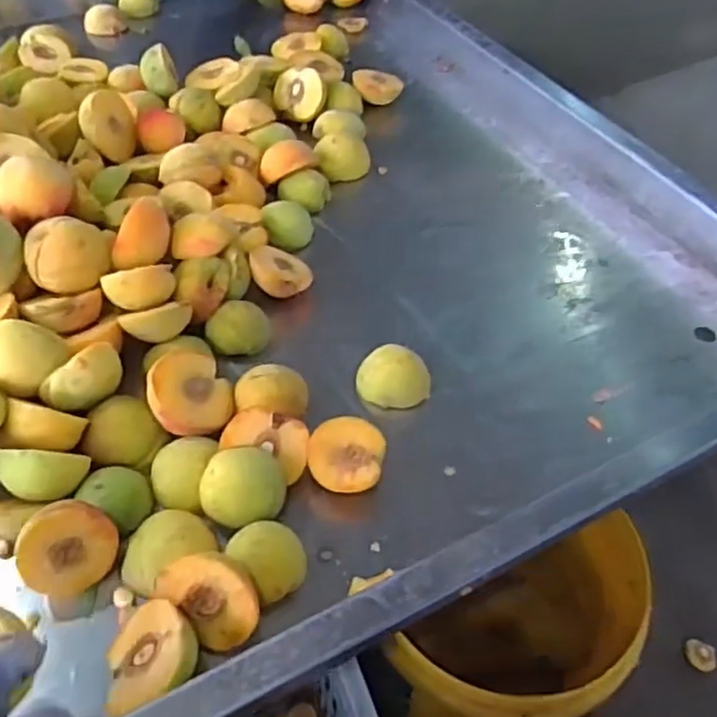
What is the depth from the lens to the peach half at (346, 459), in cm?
53.3
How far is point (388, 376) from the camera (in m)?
0.581
